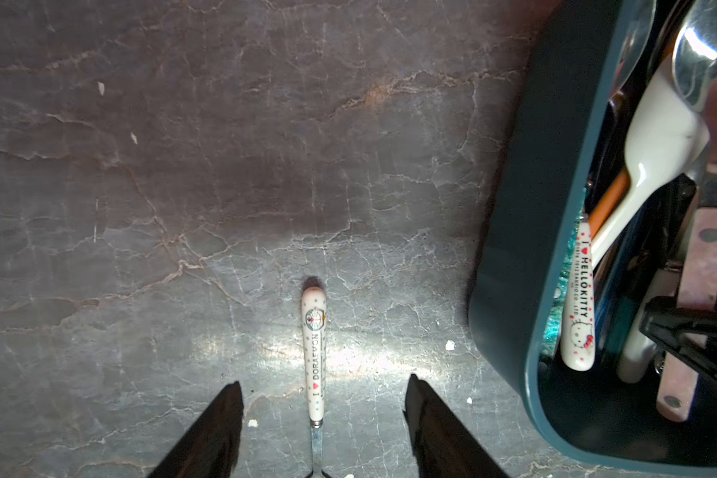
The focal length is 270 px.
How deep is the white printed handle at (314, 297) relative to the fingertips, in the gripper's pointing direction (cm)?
7.0cm.
